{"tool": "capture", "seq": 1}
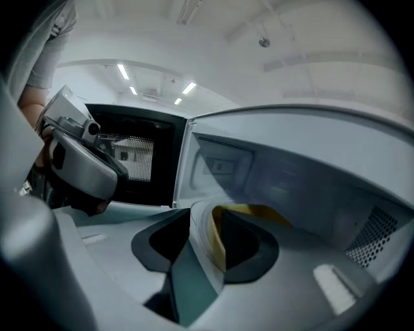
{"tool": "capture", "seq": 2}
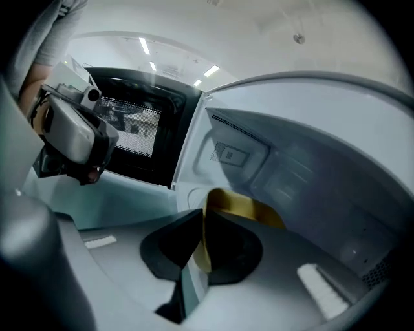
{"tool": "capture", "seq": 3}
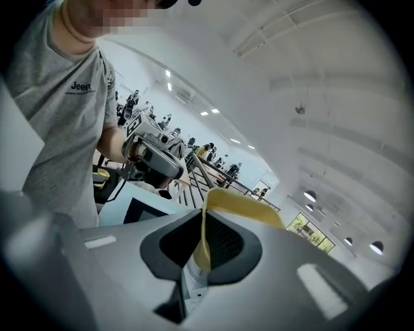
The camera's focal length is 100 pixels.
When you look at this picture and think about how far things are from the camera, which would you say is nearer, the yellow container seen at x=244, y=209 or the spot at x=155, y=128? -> The yellow container seen at x=244, y=209.
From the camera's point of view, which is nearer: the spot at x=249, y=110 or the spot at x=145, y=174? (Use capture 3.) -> The spot at x=145, y=174.
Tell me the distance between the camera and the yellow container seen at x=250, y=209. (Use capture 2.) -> About 15.9 cm.
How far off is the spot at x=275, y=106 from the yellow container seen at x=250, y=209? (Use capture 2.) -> About 16.5 cm.
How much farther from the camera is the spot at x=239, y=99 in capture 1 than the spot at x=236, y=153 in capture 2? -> 220.3 cm.
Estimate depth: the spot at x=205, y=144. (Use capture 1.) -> About 26.4 cm.
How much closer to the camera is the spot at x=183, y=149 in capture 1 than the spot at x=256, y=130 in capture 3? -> 239.1 cm.
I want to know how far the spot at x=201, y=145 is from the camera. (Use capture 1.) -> About 25.9 cm.
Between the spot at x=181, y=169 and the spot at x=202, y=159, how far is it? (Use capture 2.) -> About 6.0 cm.
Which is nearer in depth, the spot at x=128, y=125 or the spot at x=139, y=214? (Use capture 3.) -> The spot at x=128, y=125.
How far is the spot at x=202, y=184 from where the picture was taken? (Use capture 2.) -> About 26.7 cm.
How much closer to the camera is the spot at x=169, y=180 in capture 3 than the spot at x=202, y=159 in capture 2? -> 3.8 cm.
